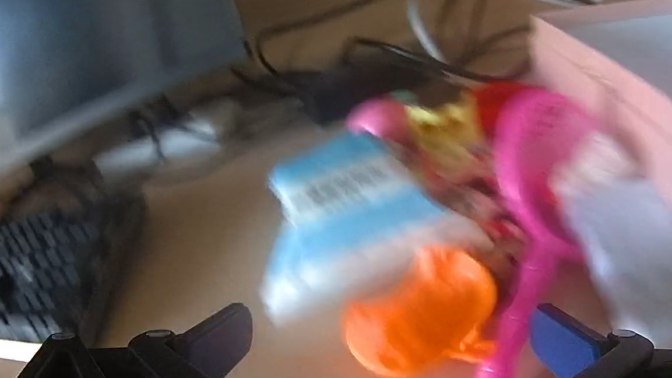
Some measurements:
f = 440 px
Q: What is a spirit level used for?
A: A spirit level is used to check whether a surface is perfectly horizontal or vertical.
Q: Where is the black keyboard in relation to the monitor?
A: The keyboard is on the desk in front of the monitor.
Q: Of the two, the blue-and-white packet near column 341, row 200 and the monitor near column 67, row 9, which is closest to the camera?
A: The blue-and-white packet.
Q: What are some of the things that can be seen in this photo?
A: Monitor, keyboard, cables, blue-and-white packet, colourful plastic items
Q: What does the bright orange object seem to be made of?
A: Plastic
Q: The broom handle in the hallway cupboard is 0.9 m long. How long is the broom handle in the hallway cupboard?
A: The broom handle is 0.9 m long.
